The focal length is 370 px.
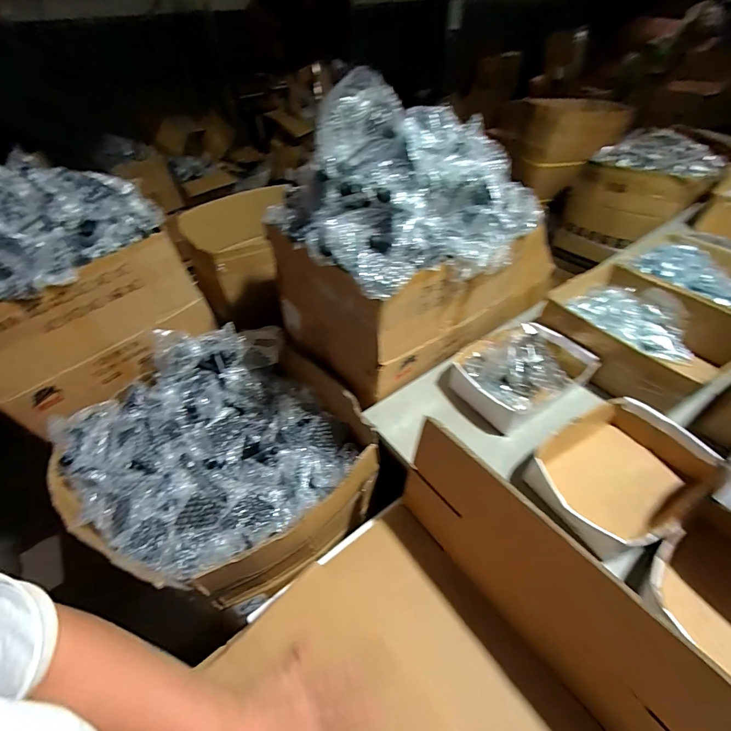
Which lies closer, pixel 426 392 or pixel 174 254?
pixel 426 392

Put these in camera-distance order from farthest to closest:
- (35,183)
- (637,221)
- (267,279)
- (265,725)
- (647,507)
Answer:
(637,221), (267,279), (35,183), (647,507), (265,725)

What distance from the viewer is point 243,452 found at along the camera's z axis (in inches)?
32.81

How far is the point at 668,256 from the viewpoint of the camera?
914 millimetres

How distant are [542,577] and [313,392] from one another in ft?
1.888

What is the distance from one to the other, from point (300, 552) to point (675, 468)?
0.652 meters

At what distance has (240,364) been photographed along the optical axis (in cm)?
90.0

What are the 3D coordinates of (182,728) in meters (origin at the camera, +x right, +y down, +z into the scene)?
(-0.167, 0.330, 0.332)

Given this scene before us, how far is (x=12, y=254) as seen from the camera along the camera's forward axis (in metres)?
0.651

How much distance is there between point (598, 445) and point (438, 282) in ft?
1.337

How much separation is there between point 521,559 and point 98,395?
967 mm

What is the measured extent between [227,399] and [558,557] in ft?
2.416

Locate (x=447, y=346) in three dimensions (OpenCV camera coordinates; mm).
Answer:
(188, -44, 835)

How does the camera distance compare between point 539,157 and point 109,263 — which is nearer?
point 109,263

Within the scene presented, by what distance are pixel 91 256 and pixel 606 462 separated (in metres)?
1.061

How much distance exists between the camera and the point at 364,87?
1.864ft

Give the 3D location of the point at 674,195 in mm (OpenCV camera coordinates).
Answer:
(1241, -680, 1467)

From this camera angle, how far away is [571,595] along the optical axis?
1.816 ft

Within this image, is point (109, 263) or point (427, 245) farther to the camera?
point (109, 263)

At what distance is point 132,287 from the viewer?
810 mm

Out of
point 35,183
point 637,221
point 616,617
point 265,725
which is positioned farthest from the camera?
point 637,221

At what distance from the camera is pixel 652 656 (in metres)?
0.472

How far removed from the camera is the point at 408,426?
2.288 feet
